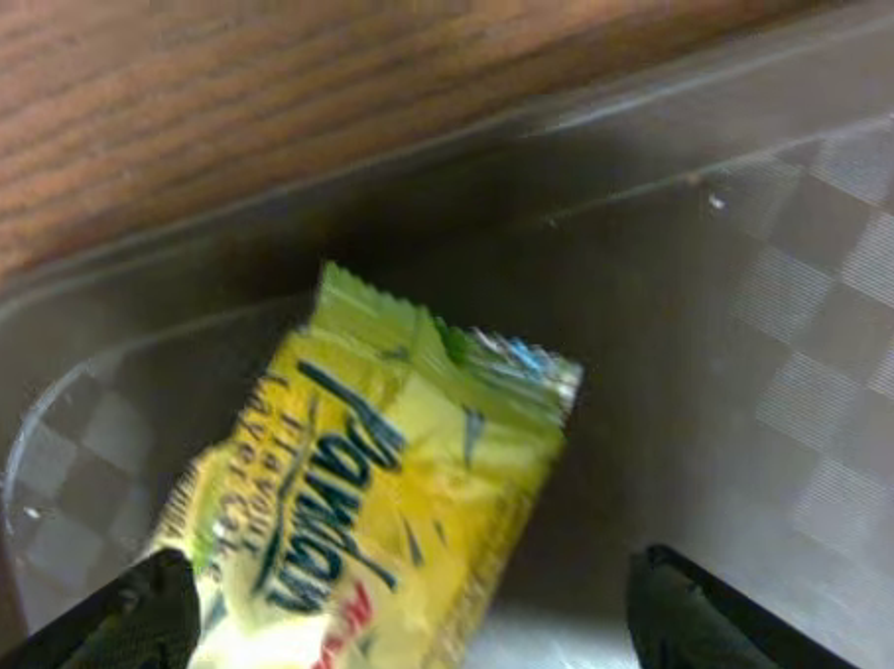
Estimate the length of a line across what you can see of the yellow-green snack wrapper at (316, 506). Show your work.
Real size ≈ 5.3 cm
Edge pixels: (204, 454), (495, 589)
Size in pixels = √((495 - 204)² + (589 - 454)²) = 321 px
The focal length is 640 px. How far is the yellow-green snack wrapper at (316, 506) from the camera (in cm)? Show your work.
Distance from the camera = focal length · real size / size in pixels = 640 · 5.3 / 321 = 10.6 cm
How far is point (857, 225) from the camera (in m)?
0.102
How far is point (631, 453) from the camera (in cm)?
10.7
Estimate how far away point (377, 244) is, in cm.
10.8
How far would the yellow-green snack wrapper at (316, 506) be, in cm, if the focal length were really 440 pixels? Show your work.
Distance from the camera = focal length · real size / size in pixels = 440 · 5.3 / 321 = 7.3 cm
